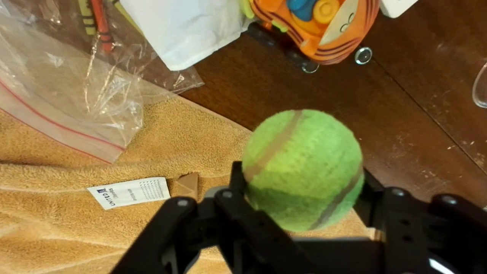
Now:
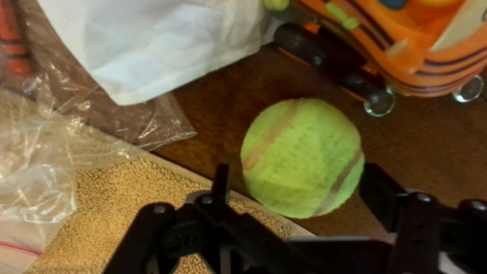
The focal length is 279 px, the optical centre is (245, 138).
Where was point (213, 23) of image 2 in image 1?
[214, 26]
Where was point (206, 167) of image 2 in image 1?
[209, 103]
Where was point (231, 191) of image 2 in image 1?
[224, 118]
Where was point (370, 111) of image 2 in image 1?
[304, 70]
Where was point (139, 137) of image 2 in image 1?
[173, 85]
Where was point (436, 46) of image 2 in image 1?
[321, 42]
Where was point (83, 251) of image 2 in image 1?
[139, 153]
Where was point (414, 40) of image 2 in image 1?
[311, 39]
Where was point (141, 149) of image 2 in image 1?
[173, 93]
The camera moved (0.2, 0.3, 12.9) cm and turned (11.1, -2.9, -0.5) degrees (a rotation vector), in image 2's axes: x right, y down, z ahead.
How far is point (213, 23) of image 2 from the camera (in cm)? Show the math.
Same point in image 1: (214, 26)
Lens distortion: small
Without the rotation = (214, 26) rotated by (-11.1, 2.9, 0.5) degrees = (230, 85)
Shift in y = 85 - 23 = 62 px
Pixels from centre = 85 - 138 = -53 px
Depth = (focal length · move down - pixels from centre · move ahead) / shift = (279 · 0.3 - (-53) · 12.9) / 62 = (83.7 - (-683.7)) / 62 = 767.4 / 62 = 12.4 cm
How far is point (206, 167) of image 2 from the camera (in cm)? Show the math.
Same point in image 1: (209, 103)
Lens distortion: small
Without the rotation = (209, 103) rotated by (-11.1, 2.9, 0.5) degrees = (224, 157)
Shift in x = 224 - 206 = 18 px
Pixels from centre = 224 - 245 = -21 px
Depth = (focal length · move right - pixels from centre · move ahead) / shift = (279 · 0.2 - (-21) · 12.9) / 18 = (55.8 - (-270.9)) / 18 = 326.7 / 18 = 18.1 cm
